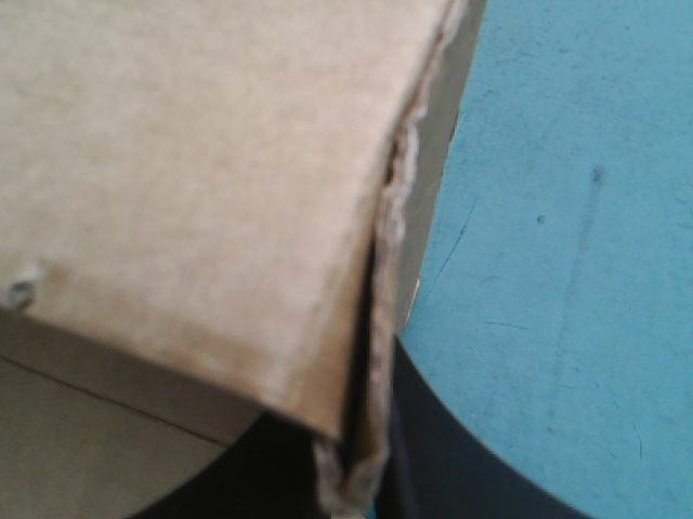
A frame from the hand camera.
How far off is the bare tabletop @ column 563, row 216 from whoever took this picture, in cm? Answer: 25.6 cm
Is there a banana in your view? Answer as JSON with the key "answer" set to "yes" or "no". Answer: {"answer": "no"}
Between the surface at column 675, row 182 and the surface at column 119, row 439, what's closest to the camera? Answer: the surface at column 119, row 439
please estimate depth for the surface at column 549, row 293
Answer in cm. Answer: 24.3 cm
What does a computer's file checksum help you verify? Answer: A checksum helps verify that a file has not been changed or corrupted.
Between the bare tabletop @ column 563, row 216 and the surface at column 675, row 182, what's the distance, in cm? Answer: 5.8 cm
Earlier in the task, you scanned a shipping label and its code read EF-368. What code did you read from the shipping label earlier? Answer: The code was EF-368.
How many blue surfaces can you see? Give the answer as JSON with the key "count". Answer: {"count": 1}
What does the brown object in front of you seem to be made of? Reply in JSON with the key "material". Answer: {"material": "cardboard"}
